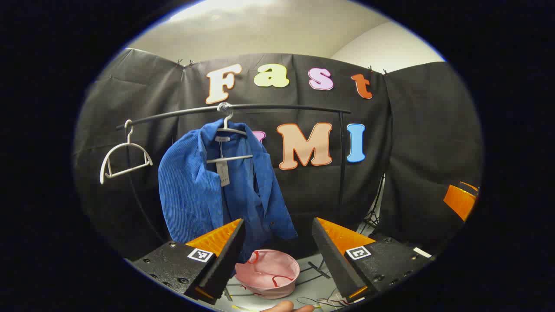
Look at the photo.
Q1. Estimate how far from the lens the blue shirt at (217, 186) is. Give it in cm. No need to be exact. Tell me briefly.
A1. Roughly 23 centimeters.

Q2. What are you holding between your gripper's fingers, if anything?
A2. Nothing

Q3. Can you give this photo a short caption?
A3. Blue garment hanging on a clothes rack

Q4. Straight-line distance, the blue shirt at (217, 186) to the spot at pixel (297, 253) in cm? No need to be exact. Tell me briefly.
A4. About 98 centimeters.

Q5. What's the camera depth reading for the spot at pixel (301, 183) in cm? No need to be exact. Answer in a sentence.
A5. It's roughly 77 centimeters from the lens.

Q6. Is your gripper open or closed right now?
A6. Open

Q7. Let me know the depth of the spot at pixel (312, 98). Give it in cm. No need to be exact. Tell me briefly.
A7. Maybe 74 centimeters.

